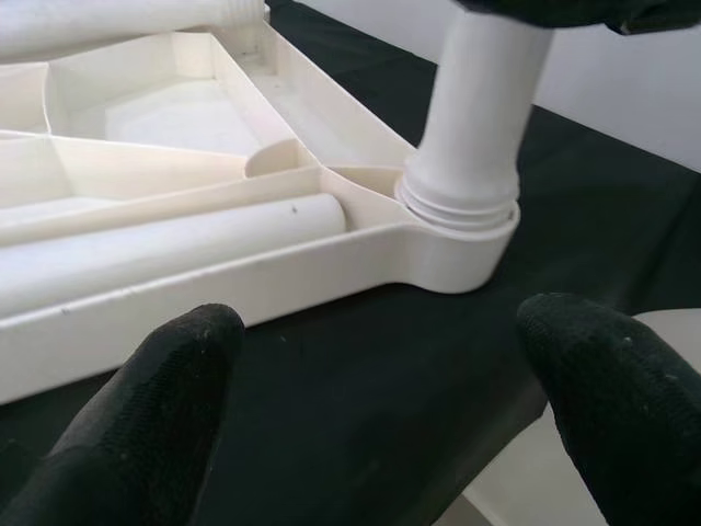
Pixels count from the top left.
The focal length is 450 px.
how much deeper in the frame is point x=18, y=138 than point x=231, y=237
1) 7.7 cm
2) 3.5 cm
Answer:
2)
What's the depth to the corner socket at x=459, y=235?
1) 8.3 cm
2) 18.0 cm
3) 12.2 cm
Answer:
2)
What distance separates point x=632, y=227 from the corner socket at x=459, y=235?
1) 17.0 cm
2) 29.8 cm
Answer:
1)
Would you say point x=632, y=227 or point x=198, y=317 is farther from the camera?
1) point x=198, y=317
2) point x=632, y=227
Answer:
2)
How far is point x=198, y=317 to point x=160, y=412? Report lengths in centimetres.
Answer:
2.6 cm.
